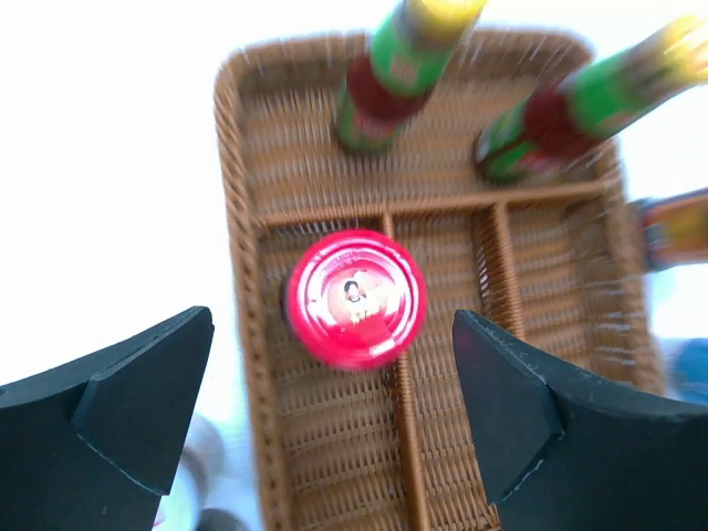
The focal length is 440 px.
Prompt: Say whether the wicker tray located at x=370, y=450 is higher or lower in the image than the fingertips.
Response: In the image, the wicker tray located at x=370, y=450 appears lower than the fingertips.

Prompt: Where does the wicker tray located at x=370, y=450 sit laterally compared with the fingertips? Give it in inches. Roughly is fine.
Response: Something like 1in to the right.

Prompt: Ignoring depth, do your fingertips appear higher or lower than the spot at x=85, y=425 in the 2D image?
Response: The fingertips are higher in the 2D image.

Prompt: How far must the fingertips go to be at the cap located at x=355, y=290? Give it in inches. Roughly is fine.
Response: approx 2in

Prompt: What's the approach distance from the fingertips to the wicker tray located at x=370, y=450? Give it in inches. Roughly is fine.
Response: Estimated 1in.

